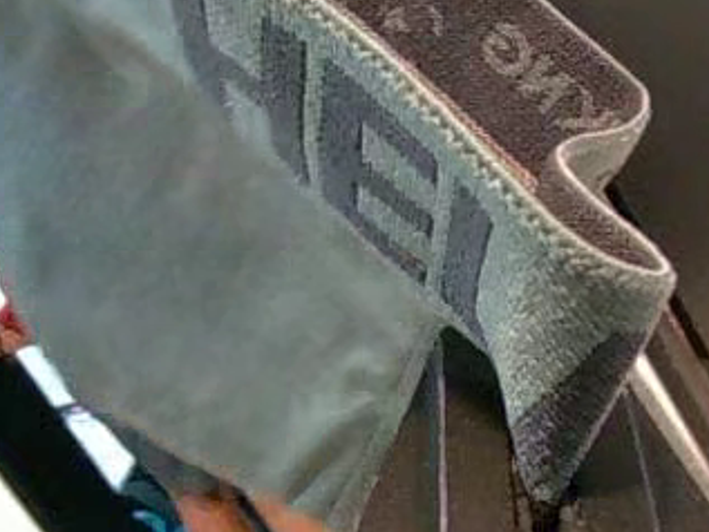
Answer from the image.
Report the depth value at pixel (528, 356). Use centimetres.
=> 7.2 centimetres
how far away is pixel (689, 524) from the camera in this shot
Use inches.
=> 2.8 inches
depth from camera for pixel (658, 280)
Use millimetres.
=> 74 millimetres
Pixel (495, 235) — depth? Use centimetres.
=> 7.1 centimetres
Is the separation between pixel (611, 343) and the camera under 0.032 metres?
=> no
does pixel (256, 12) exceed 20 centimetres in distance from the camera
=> no
